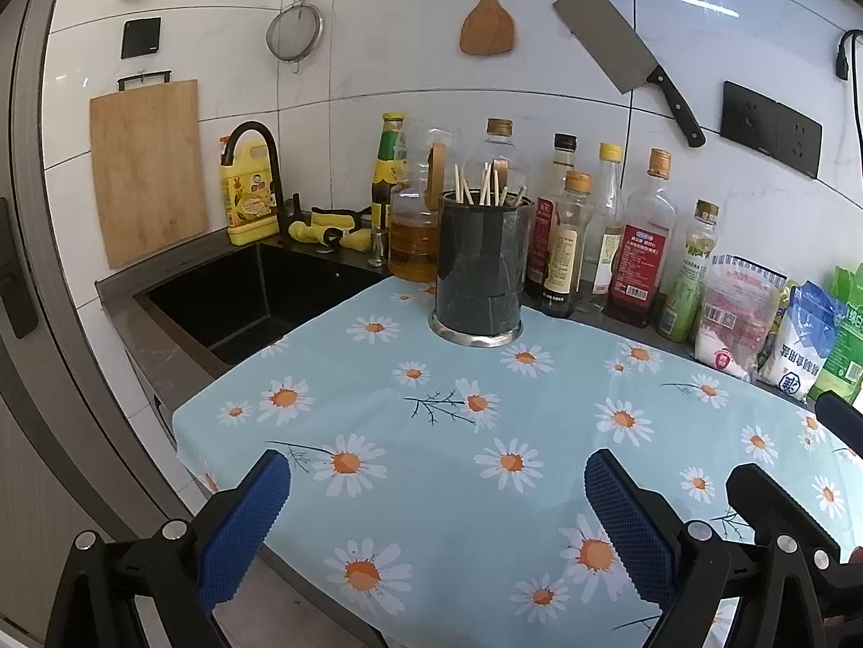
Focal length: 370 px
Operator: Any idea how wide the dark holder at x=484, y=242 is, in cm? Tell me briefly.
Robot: Measured across, the dark holder at x=484, y=242 comes to 9.7 cm.
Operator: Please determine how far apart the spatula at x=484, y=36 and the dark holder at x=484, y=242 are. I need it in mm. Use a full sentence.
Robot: As the crow flies, the spatula at x=484, y=36 to the dark holder at x=484, y=242 is 395 mm.
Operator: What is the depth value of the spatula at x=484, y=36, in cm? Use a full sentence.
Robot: The distance between the lens and the spatula at x=484, y=36 is 42.3 cm.
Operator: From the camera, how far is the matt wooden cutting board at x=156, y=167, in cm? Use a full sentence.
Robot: The estimated depth of the matt wooden cutting board at x=156, y=167 from the camera is 51.5 cm.
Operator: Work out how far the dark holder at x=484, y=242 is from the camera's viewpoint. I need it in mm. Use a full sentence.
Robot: Seen from the camera, the dark holder at x=484, y=242 lies at a depth of 365 mm.
